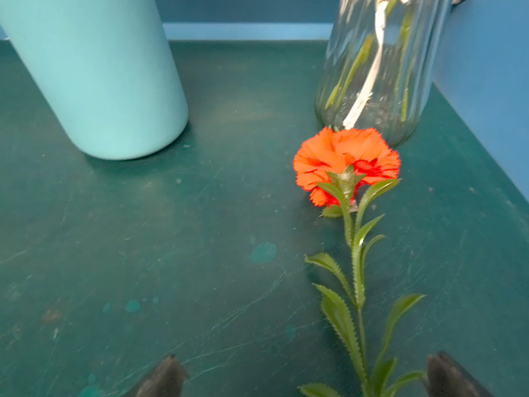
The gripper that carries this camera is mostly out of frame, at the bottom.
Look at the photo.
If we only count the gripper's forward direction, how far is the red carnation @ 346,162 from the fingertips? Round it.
13 centimeters
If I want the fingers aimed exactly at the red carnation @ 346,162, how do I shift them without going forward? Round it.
right: 3 centimeters, up: 3 centimeters
